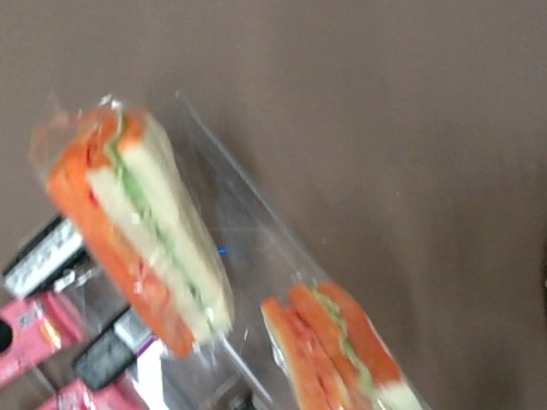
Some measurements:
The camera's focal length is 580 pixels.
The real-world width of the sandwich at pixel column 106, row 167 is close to 5.3 cm.
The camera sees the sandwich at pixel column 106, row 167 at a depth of 24.5 cm.
